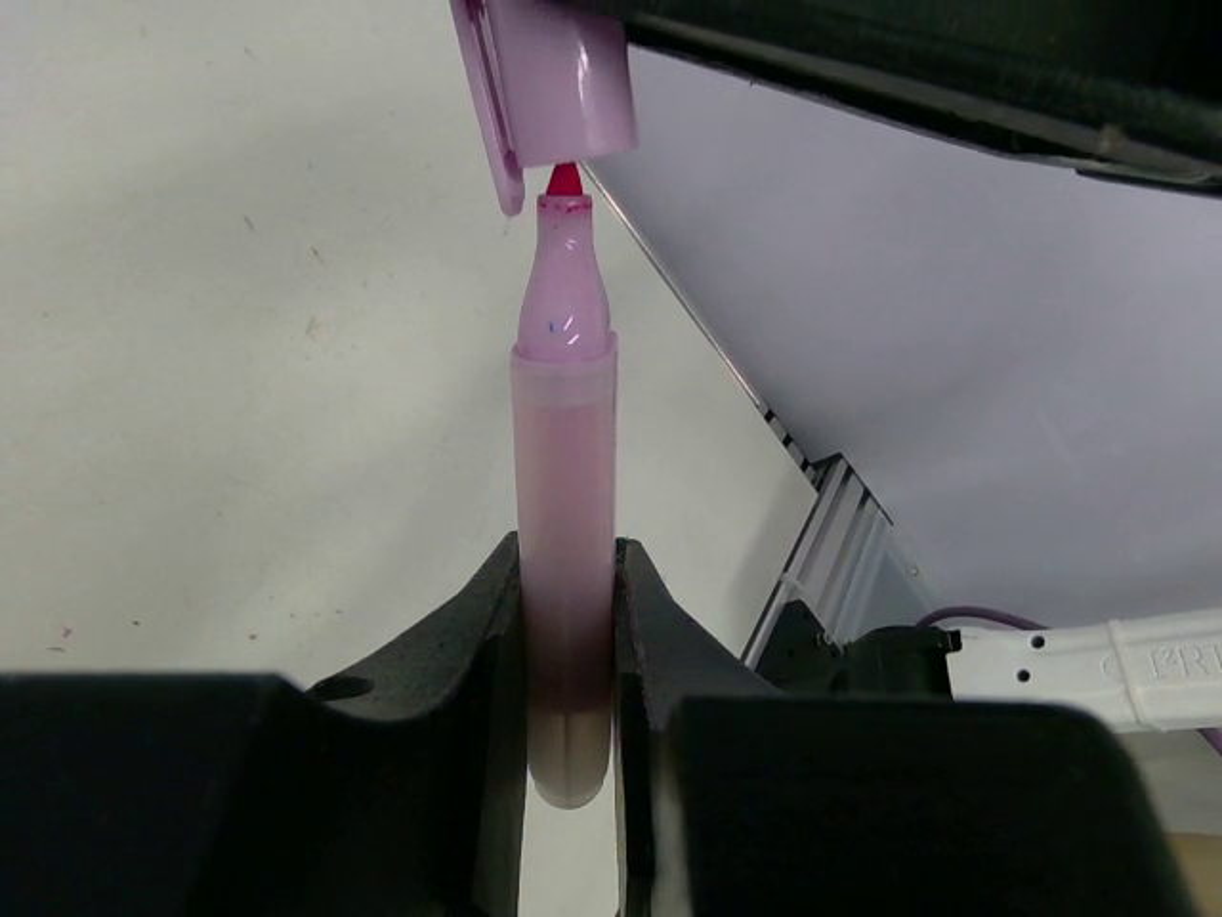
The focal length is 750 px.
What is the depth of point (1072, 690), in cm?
36.6
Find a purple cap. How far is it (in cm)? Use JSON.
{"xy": [545, 62], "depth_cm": 7.7}
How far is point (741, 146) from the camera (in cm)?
59.5
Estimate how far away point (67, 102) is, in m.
0.350
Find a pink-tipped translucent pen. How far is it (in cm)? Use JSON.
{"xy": [562, 367], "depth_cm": 9.6}
